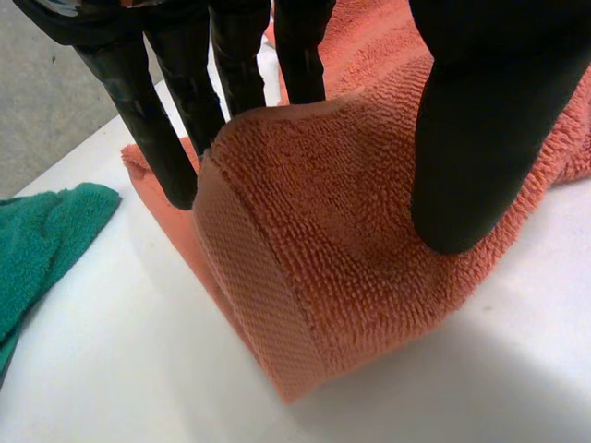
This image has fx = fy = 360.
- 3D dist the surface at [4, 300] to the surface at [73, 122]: 14.5 inches
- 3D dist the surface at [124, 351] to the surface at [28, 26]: 18.8 inches
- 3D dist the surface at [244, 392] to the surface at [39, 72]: 20.9 inches
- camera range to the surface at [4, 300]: 9.4 inches
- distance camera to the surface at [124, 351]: 7.6 inches
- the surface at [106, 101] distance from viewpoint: 20.9 inches
